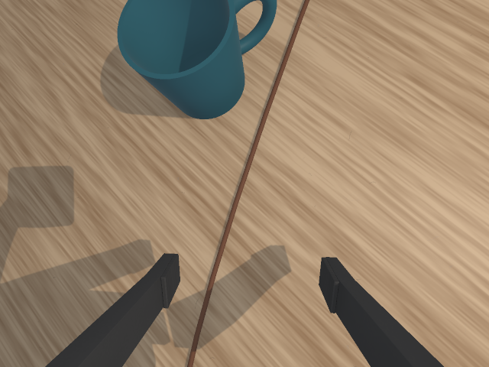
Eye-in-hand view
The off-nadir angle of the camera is 12 deg.
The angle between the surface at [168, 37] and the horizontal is 86 deg.
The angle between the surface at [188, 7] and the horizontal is 86 deg.
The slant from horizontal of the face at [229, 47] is 87 deg.
